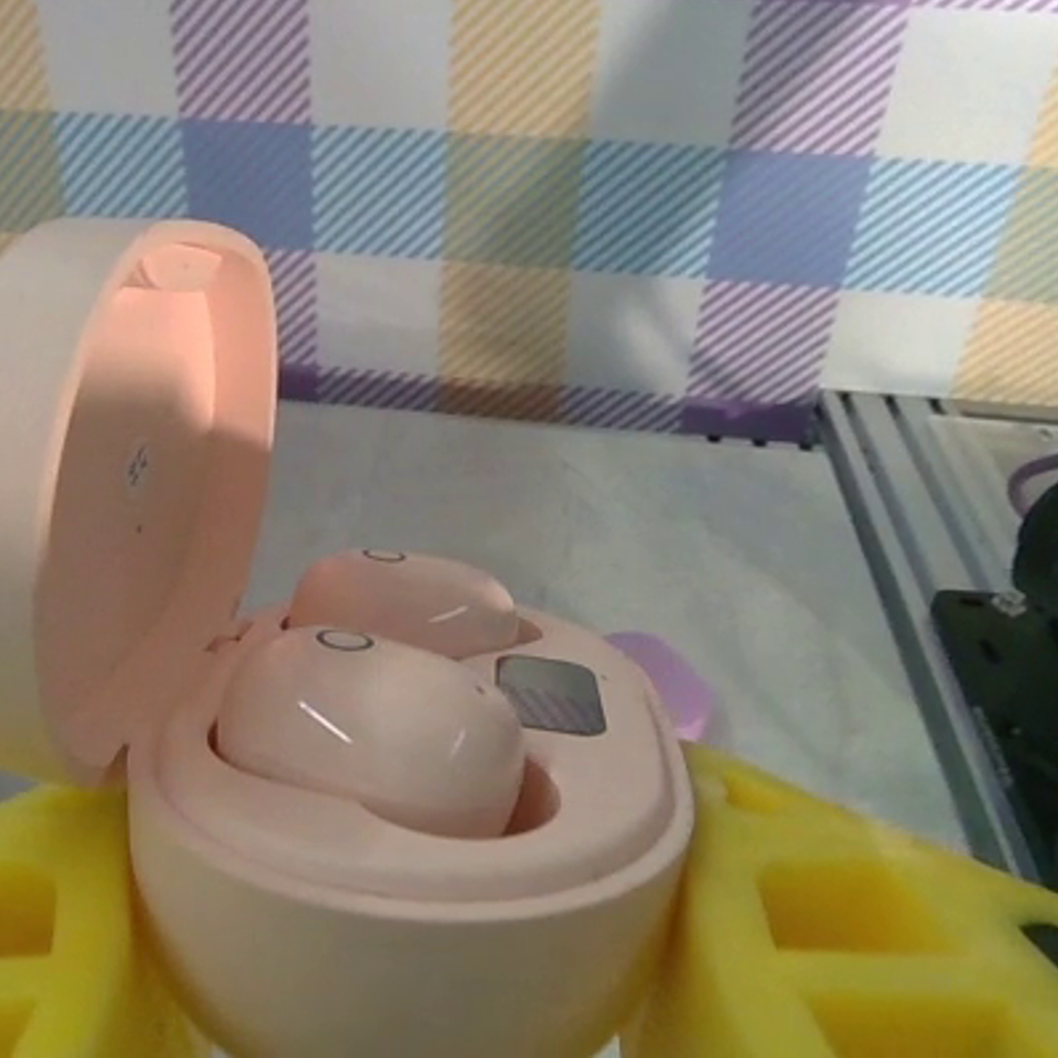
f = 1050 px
Input: As the image shows it, is the pink earbud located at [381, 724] left or right of the peach oval charging case located at [57, 360]?
Output: right
Input: Down or up in the picture: which way must the peach oval charging case located at [57, 360] go to end up at the pink earbud?
Output: down
